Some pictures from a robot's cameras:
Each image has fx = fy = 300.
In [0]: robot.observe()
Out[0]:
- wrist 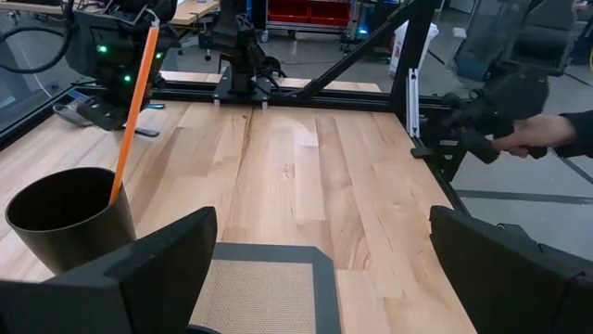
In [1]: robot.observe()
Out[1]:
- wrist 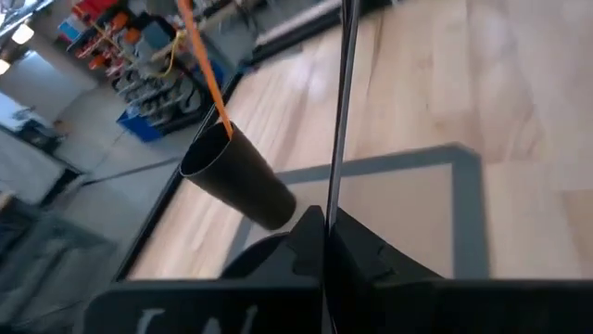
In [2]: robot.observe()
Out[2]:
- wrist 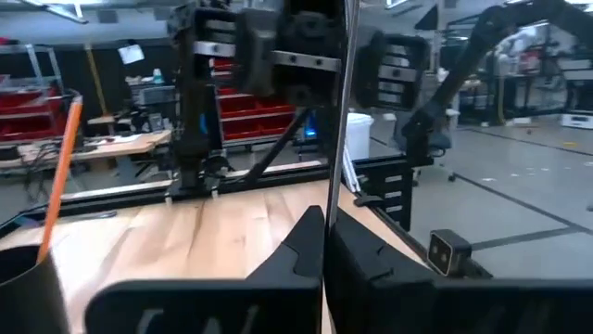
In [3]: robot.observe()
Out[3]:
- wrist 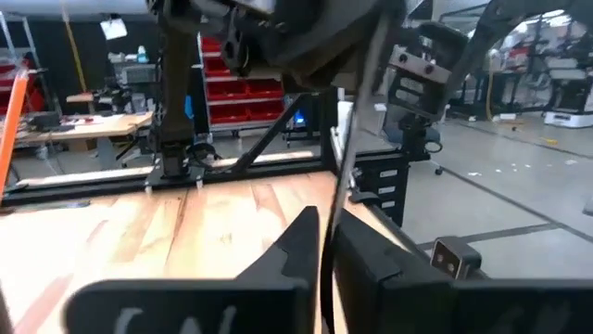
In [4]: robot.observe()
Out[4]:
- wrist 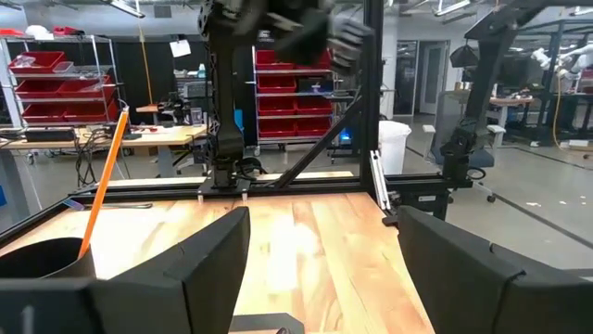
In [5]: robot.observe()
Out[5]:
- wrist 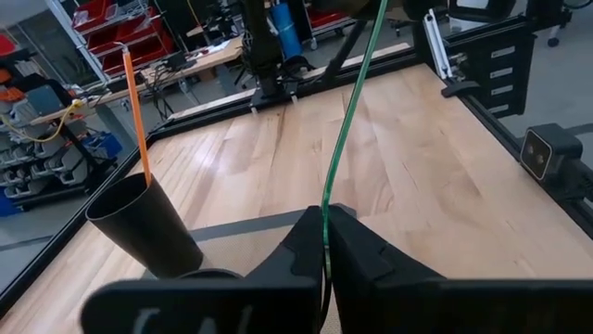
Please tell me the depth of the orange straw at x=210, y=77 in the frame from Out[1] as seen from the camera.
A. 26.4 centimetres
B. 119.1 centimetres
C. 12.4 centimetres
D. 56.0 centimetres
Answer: A
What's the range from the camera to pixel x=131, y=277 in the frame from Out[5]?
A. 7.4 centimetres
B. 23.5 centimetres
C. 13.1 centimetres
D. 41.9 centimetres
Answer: D
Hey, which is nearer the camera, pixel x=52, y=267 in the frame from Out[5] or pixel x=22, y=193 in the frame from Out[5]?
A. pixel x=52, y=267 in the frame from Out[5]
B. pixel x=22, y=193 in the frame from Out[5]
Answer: A
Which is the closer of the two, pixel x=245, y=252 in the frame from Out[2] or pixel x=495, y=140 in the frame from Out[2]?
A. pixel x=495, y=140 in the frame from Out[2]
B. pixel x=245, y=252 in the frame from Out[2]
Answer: B
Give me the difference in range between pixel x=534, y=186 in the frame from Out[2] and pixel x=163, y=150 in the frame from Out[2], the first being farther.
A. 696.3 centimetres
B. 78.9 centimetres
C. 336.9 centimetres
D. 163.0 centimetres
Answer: B
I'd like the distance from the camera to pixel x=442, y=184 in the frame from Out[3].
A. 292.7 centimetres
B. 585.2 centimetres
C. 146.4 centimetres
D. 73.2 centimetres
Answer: A
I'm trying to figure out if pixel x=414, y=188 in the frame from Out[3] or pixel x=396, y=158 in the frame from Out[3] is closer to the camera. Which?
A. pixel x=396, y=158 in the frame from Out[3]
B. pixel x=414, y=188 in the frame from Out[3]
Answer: A
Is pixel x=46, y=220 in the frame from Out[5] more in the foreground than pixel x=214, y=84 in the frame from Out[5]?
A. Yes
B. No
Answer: A
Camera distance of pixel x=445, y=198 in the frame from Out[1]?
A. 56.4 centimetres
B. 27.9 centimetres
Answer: B
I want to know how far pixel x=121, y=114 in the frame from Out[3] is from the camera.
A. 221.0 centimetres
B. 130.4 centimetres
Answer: A
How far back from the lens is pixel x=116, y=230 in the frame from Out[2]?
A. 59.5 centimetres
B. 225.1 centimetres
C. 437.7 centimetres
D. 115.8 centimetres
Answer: A
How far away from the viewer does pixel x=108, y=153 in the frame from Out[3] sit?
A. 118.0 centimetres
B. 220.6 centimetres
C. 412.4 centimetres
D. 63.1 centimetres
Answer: B
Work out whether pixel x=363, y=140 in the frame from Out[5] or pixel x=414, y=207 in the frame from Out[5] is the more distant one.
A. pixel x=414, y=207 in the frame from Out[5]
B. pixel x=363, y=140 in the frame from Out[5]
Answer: B
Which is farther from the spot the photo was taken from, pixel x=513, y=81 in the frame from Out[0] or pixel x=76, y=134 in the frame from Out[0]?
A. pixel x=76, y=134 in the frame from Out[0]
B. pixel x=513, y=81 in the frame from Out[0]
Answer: A
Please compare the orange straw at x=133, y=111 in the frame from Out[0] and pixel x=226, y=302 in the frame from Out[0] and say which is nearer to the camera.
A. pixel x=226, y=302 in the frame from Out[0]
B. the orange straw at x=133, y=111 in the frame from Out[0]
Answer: B
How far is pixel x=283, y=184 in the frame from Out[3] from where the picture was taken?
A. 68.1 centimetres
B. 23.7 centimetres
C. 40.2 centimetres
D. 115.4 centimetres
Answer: A
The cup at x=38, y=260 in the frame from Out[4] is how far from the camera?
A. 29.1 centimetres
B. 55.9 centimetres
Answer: A
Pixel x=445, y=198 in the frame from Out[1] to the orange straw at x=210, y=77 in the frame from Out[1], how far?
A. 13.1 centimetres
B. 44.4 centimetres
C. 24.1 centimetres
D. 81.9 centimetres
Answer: C
